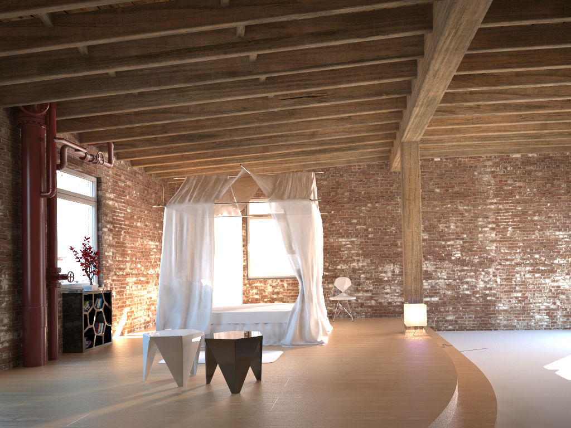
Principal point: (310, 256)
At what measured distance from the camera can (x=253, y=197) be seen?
10865 millimetres

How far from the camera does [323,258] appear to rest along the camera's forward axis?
35.1ft

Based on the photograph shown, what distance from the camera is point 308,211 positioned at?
720 cm

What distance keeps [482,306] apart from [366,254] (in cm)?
267

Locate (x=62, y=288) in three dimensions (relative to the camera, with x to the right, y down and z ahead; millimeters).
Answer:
(-3561, 459, 7071)

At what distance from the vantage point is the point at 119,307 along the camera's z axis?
8605 millimetres

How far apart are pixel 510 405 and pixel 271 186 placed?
461 cm

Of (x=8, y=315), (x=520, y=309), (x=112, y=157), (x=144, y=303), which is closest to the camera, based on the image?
(x=8, y=315)

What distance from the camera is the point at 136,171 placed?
30.9 feet

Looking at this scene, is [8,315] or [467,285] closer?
[8,315]

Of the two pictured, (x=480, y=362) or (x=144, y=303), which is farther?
(x=144, y=303)

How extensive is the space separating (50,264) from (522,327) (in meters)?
8.86

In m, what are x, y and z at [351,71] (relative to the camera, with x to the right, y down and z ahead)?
(0.49, -2.25, 5.96)

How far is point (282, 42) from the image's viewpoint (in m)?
4.85

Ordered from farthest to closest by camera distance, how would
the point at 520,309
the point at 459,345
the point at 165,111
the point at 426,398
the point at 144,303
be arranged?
the point at 520,309 > the point at 144,303 > the point at 459,345 > the point at 165,111 > the point at 426,398

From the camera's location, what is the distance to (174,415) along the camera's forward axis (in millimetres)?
3784

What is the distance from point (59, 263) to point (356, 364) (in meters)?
4.51

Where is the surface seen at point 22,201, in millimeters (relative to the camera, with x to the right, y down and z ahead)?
(-3496, -670, 5977)

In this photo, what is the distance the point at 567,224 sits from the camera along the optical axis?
1026 centimetres

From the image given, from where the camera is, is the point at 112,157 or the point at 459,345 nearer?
the point at 112,157

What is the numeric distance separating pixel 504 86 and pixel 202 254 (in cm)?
475

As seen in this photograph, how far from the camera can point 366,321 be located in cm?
985

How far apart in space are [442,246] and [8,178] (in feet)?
26.0
